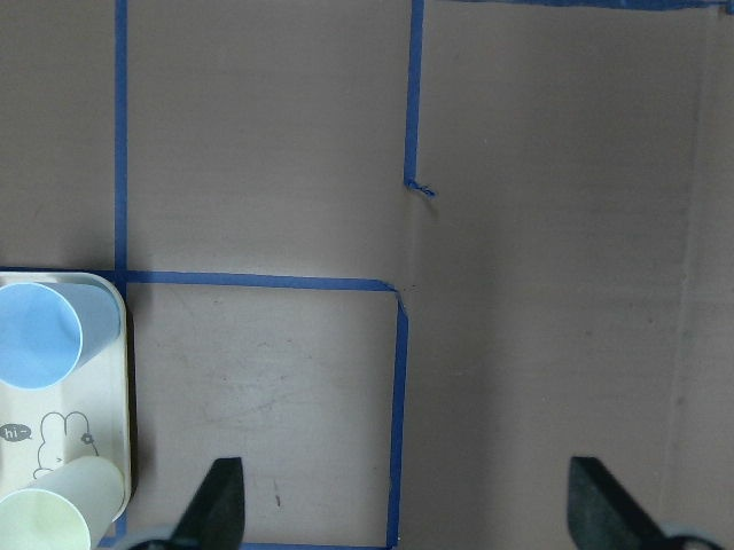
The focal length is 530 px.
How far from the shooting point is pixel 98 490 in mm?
421

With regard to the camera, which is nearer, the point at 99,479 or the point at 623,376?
the point at 99,479

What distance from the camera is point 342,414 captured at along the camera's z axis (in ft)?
1.519

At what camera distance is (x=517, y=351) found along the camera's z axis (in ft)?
1.502

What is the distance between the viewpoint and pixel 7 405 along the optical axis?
1.524 ft

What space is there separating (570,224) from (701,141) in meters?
0.128

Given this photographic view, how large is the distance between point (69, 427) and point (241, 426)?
15.1 cm

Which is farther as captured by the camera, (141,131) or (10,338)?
(141,131)

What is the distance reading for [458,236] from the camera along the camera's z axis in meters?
0.449

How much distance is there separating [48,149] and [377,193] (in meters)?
0.276

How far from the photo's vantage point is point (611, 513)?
0.119 meters

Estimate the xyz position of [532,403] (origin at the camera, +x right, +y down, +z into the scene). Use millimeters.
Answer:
(141, 110, 462)

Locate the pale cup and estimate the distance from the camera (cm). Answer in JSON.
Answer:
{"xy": [52, 520], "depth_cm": 44.5}

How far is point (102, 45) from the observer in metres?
0.433

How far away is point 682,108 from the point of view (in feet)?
1.441

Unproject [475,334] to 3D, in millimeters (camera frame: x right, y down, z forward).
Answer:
(91, 49, 456)

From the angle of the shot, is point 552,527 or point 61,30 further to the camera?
point 552,527

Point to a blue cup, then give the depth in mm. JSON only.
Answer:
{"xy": [40, 334], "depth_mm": 430}

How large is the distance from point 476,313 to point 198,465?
0.277 m
